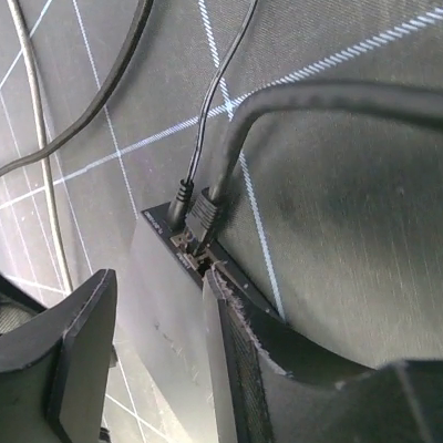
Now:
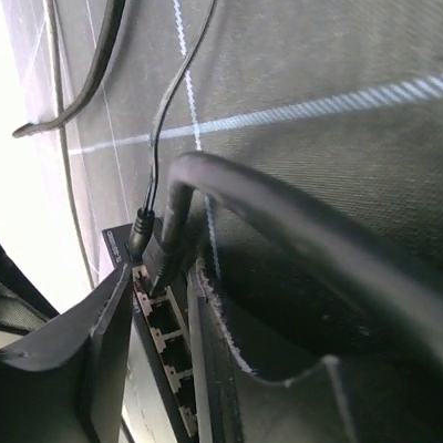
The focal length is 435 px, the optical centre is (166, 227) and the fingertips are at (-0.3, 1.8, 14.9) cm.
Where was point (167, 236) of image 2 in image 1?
[218, 188]
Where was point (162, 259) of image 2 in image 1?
[211, 213]
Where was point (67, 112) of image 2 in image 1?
[61, 137]
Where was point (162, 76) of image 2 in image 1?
[187, 76]
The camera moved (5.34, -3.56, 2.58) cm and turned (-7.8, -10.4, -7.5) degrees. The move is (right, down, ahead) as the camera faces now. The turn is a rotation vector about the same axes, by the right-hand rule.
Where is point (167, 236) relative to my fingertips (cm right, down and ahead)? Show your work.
Match in image 1: (218, 188)
Lens distortion: small
With the camera's turn undone = (218, 188) rotated by (7.8, 10.4, 7.5) degrees = (312, 137)
Disparity in x = 312 - 167 = 145 px
Pixels from centre = 312 - 166 = 146 px
Depth = (focal length · move right - pixels from centre · move ahead) / disparity = (435 · 5.34 - 146 · 2.58) / 145 = (2322.9 - 376.68) / 145 = 1946.22 / 145 = 13.4 cm
Right of the camera = (x - centre x) · depth / focal length = (167 - 166) · 13.4 / 435 = 0.0 cm
Down from the camera = (y - centre y) · depth / focal length = (236 - 227) · 13.4 / 435 = 0.3 cm
From the fingertips = (right, down, depth) - fingertips = (0.0, 0.3, 13.4) - (-0.3, 1.8, 14.9) = (0.3, -1.5, -1.5) cm
Between the fingers? no
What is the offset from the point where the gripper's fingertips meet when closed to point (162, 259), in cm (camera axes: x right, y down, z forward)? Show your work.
Match in image 1: (211, 213)
Lens distortion: small
With the camera's turn undone = (211, 213) rotated by (7.8, 10.4, 7.5) degrees = (300, 163)
Disparity in x = 300 - 162 = 138 px
Pixels from centre = 300 - 166 = 134 px
Depth = (focal length · move right - pixels from centre · move ahead) / disparity = (435 · 5.34 - 134 · 2.58) / 138 = (2322.9 - 345.72) / 138 = 1977.18 / 138 = 14.3 cm
Right of the camera = (x - centre x) · depth / focal length = (162 - 166) · 14.3 / 435 = -0.1 cm
Down from the camera = (y - centre y) · depth / focal length = (259 - 227) · 14.3 / 435 = 1.1 cm
From the fingertips = (right, down, depth) - fingertips = (-0.1, 1.1, 14.3) - (-0.3, 1.8, 14.9) = (0.2, -0.7, -0.6) cm
Between the fingers? yes
